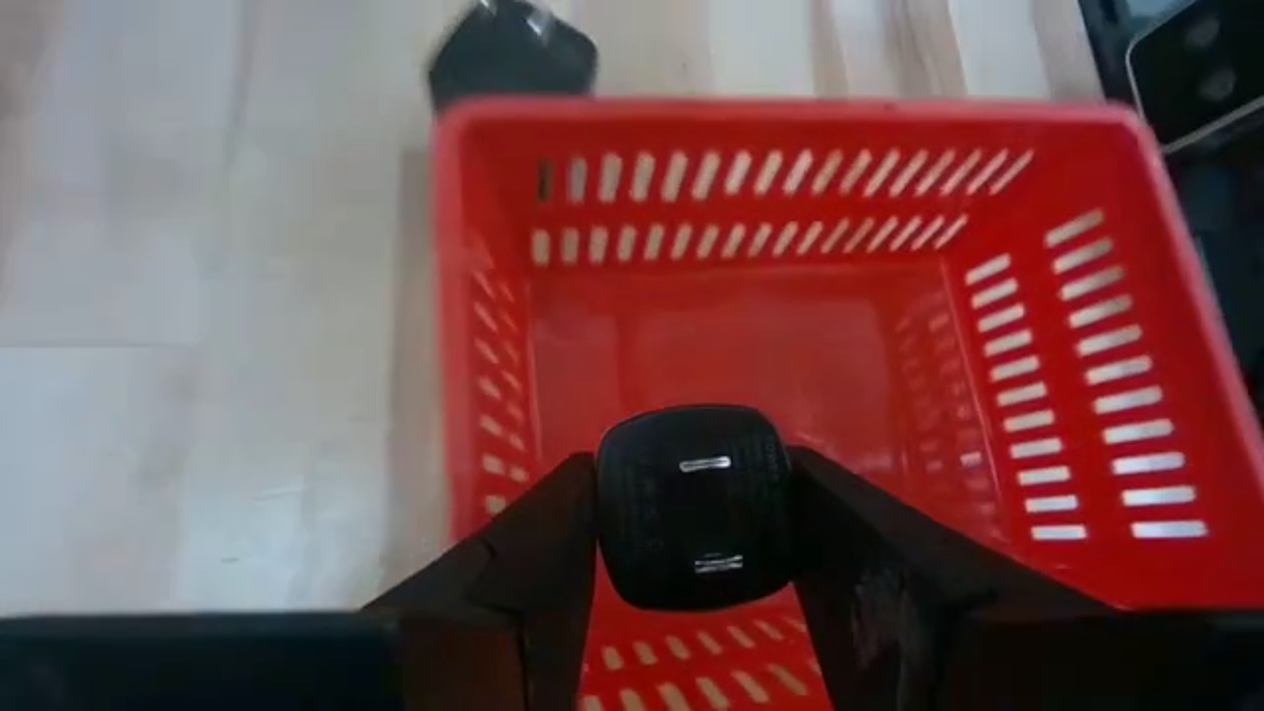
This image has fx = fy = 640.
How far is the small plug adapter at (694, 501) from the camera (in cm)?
9.4
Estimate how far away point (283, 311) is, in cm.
15.6
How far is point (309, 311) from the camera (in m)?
0.157
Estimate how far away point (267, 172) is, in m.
0.164
